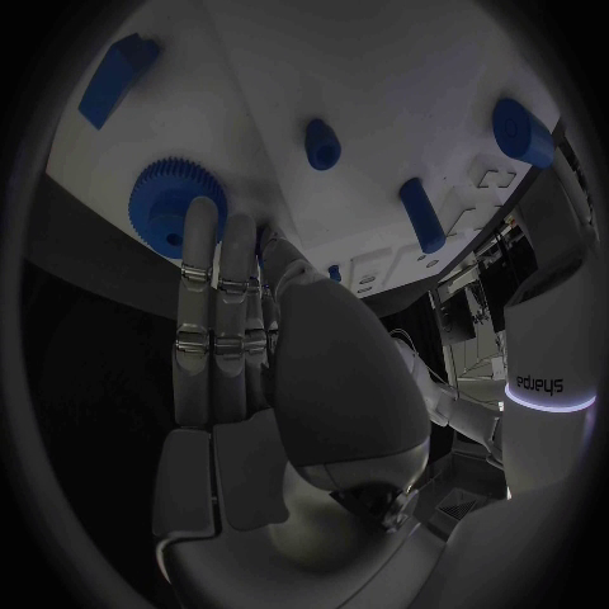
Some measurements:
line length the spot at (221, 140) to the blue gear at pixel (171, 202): 3.5 centimetres
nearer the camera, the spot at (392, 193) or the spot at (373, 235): The spot at (392, 193)
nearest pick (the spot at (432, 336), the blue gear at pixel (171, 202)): The blue gear at pixel (171, 202)
